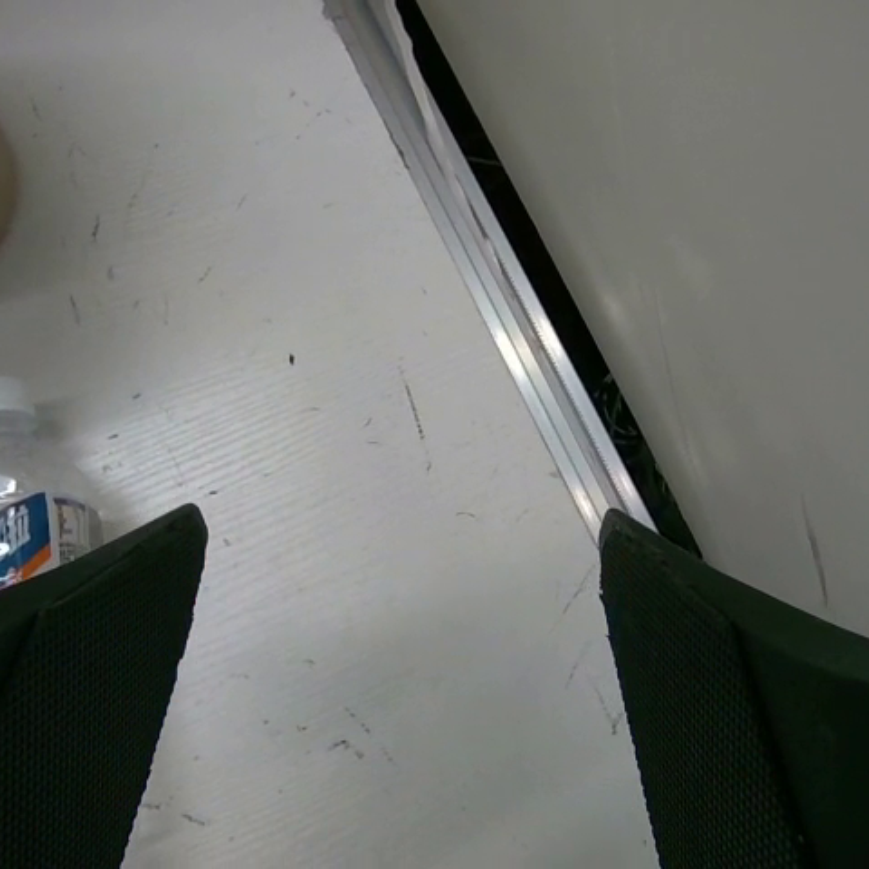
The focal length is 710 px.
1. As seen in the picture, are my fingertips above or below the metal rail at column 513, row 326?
below
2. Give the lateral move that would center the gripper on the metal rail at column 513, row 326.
right: 5.0 cm
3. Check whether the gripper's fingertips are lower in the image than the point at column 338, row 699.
no
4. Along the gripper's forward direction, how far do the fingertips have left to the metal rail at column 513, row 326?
21.1 cm
